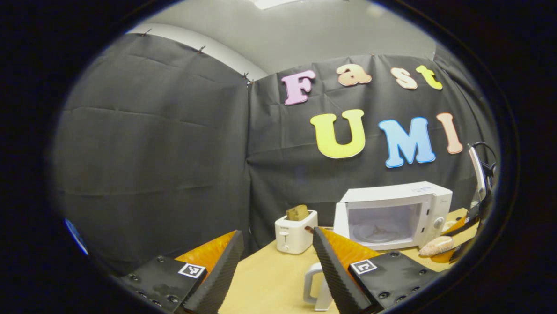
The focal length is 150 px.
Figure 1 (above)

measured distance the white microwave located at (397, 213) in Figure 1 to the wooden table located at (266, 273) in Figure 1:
57.2 centimeters
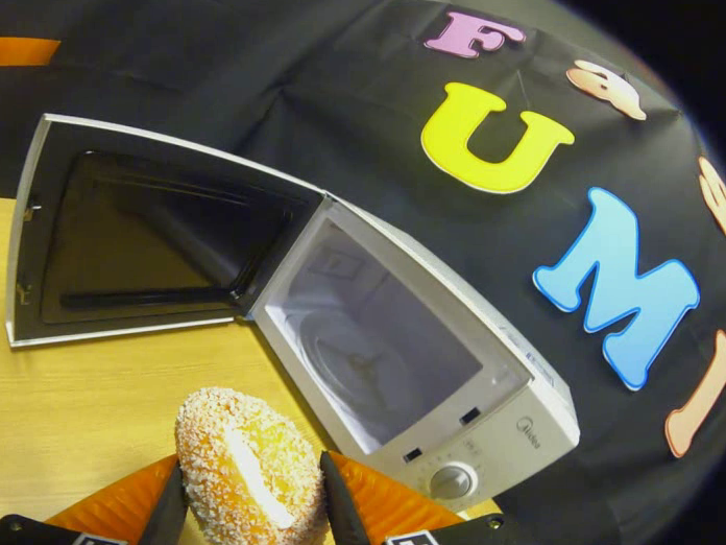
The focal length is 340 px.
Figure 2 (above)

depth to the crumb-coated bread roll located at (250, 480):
8.9 centimeters
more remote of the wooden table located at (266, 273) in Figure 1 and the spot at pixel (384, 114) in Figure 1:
The spot at pixel (384, 114) in Figure 1
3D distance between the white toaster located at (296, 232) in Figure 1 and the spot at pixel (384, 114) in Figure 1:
92.3 centimeters
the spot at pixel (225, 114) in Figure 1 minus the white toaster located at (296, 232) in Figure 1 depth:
48.3 centimeters
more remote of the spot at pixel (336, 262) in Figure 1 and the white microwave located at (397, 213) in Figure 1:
The white microwave located at (397, 213) in Figure 1
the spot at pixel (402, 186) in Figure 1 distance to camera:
49.8 centimeters
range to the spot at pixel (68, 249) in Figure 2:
17.7 centimeters
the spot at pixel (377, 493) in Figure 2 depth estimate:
9.5 centimeters
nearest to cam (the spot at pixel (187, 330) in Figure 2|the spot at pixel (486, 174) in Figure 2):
The spot at pixel (187, 330) in Figure 2
